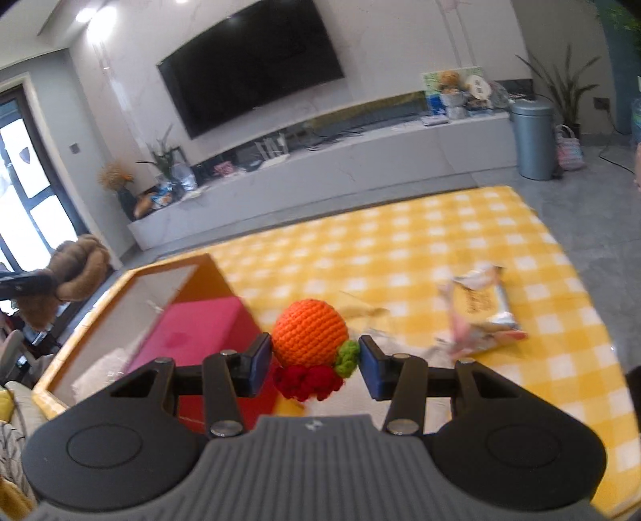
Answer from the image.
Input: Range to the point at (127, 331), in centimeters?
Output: 46.6 centimeters.
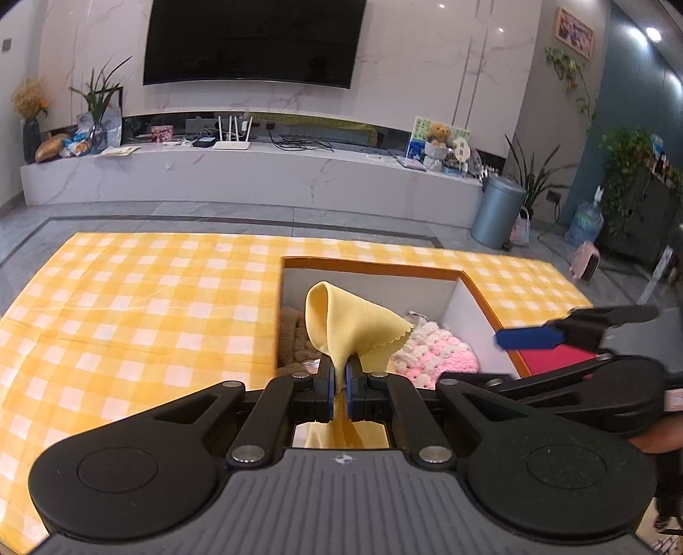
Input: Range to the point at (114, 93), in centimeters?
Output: 134.3 centimeters.
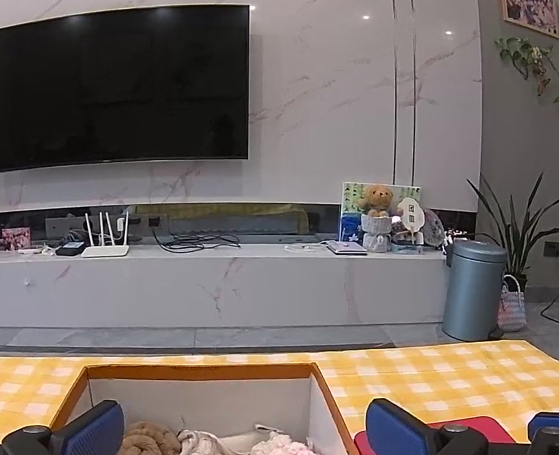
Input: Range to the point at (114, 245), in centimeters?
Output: 190.7 centimeters.
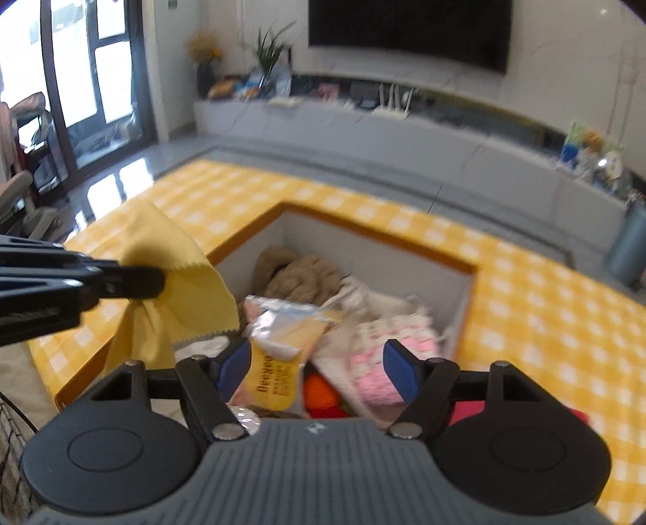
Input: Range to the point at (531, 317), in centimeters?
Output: 33.3 centimeters.
